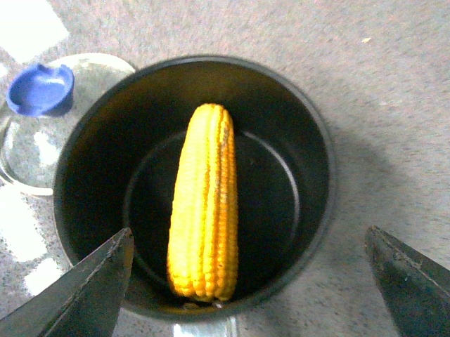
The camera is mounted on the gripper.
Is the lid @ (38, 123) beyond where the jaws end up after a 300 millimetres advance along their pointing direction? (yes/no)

no

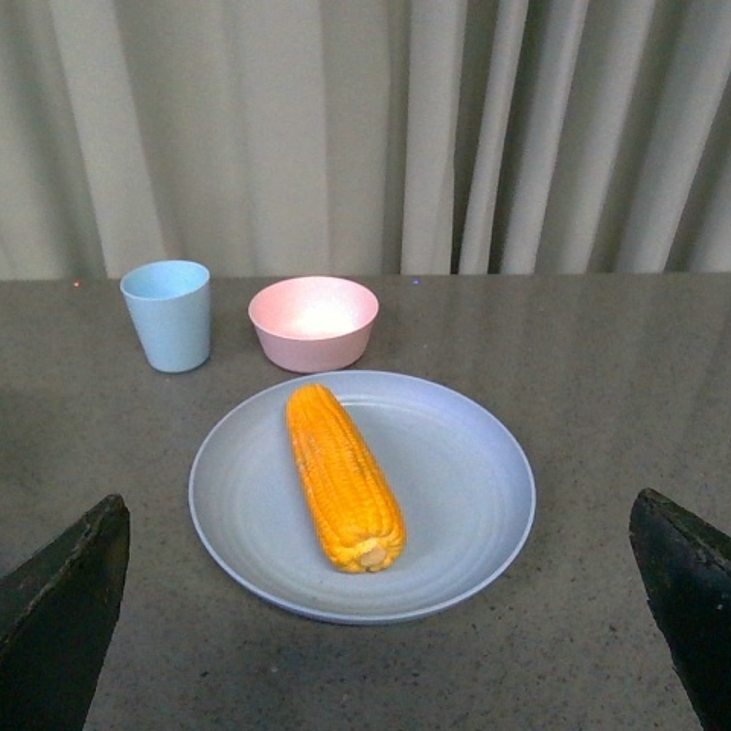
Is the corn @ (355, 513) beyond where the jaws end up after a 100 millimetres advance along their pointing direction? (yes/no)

yes

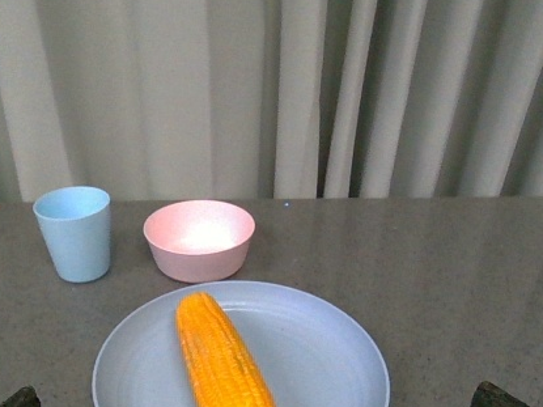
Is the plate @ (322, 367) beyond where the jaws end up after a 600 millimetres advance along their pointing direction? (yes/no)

no

